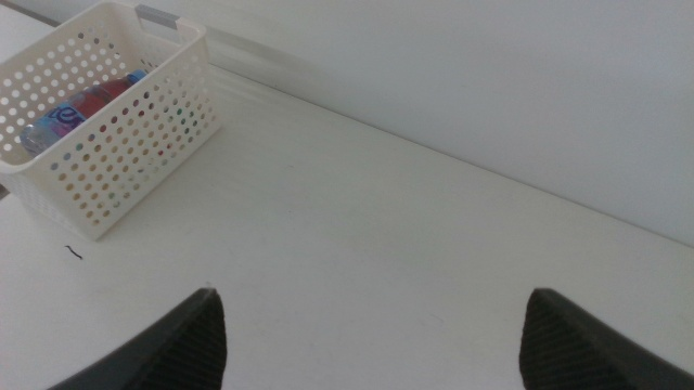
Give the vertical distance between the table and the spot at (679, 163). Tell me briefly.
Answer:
It's 8.8 cm up.
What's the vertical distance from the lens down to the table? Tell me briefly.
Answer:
It's 44.8 cm up.
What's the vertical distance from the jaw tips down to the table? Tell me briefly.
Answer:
The tips are 33.7 cm up.
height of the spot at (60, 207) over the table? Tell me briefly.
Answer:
Its height is 7.7 cm.
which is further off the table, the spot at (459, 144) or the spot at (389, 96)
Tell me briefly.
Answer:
The spot at (389, 96) is higher.
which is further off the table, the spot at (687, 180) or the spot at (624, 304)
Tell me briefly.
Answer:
The spot at (687, 180) is higher.
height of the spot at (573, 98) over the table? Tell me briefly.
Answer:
Its height is 12.8 cm.
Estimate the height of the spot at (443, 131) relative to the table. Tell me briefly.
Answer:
Its height is 2.9 cm.
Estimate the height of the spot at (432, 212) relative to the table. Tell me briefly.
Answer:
Its height is 0.0 cm.
